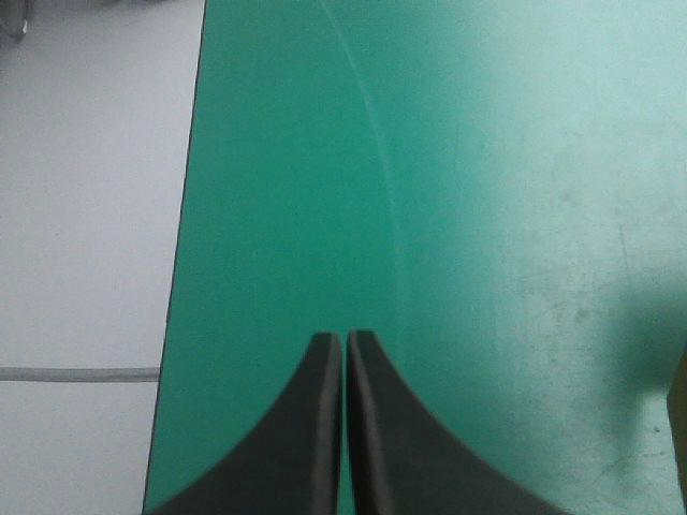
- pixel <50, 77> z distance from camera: 54 centimetres
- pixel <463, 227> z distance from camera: 38 centimetres
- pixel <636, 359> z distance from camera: 33 centimetres
